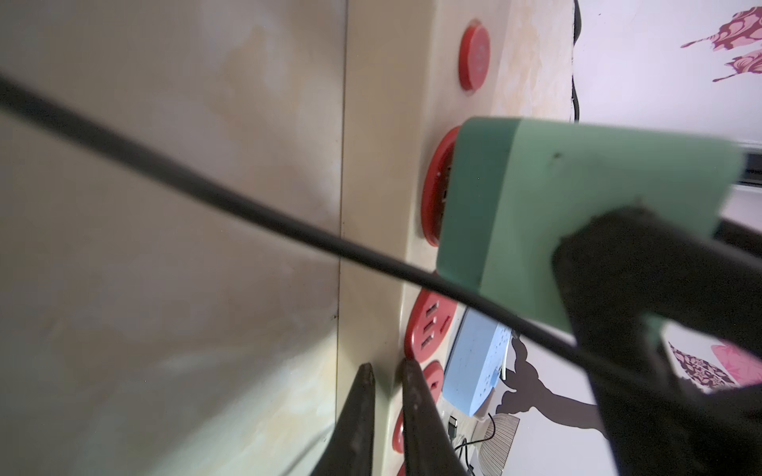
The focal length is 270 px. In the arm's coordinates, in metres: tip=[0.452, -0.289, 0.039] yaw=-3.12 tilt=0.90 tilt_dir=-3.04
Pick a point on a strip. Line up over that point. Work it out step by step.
Strip: at (379, 164)
Where the gripper would land: (350, 355)
Gap right in the image ≈ 0.008 m
Gap up in the image ≈ 0.070 m
Image right, in the arm's axes = (cos(yaw), sin(yaw)) = (cos(-3.12), sin(-3.12)) = (-1.000, -0.022)
Image up, in the arm's axes = (-sin(yaw), cos(yaw)) = (0.022, -1.000)
Move = gap right × image right + gap up × image up = 0.008 × (-1.000, -0.022) + 0.070 × (0.022, -1.000) = (-0.006, -0.070) m
Target = tip + move = (0.452, -0.289) + (-0.006, -0.070) = (0.446, -0.359) m
Distance to move = √((-0.006)² + (-0.070)²) = 0.070 m
Lined up already (within 0.02 m)? 0.070 ≥ 0.02, so no
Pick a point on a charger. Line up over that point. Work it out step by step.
Charger: at (577, 197)
Where the gripper would land: (350, 355)
Gap right in the image ≈ 0.011 m
Gap up in the image ≈ 0.068 m
Image right, in the arm's axes = (cos(yaw), sin(yaw)) = (cos(-3.12), sin(-3.12)) = (-1.000, -0.022)
Image up, in the arm's axes = (-sin(yaw), cos(yaw)) = (0.022, -1.000)
Move = gap right × image right + gap up × image up = 0.011 × (-1.000, -0.022) + 0.068 × (0.022, -1.000) = (-0.010, -0.068) m
Target = tip + move = (0.452, -0.289) + (-0.010, -0.068) = (0.442, -0.357) m
Distance to move = √((-0.010)² + (-0.068)²) = 0.069 m
Lined up already (within 0.02 m)? 0.069 ≥ 0.02, so no
